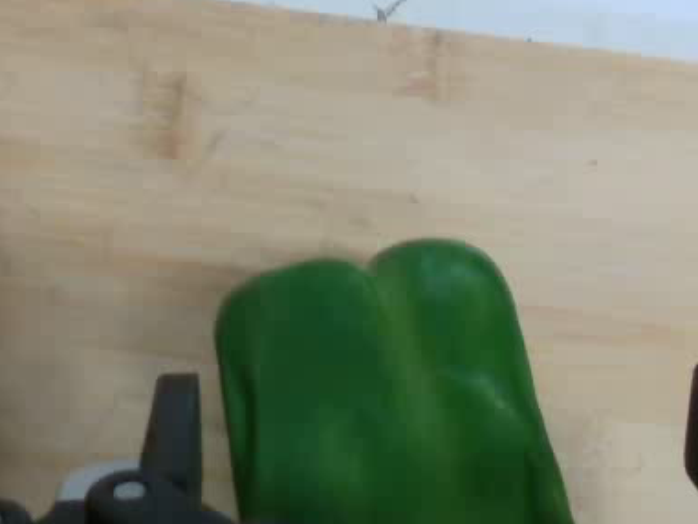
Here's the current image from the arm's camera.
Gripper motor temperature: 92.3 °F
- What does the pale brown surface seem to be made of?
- Wood, possibly bamboo
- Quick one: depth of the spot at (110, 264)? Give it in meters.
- 0.262 meters
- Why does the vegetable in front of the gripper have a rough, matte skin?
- Its skin is actually smooth and shiny, not rough and matte.
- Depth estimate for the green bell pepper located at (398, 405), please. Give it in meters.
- 0.207 meters
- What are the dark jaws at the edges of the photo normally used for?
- Gripping and holding objects
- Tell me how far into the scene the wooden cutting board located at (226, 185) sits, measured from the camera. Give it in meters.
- 0.272 meters
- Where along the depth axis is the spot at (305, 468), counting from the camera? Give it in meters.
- 0.204 meters
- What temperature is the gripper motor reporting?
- The gripper motor is reporting 92.3 °F.
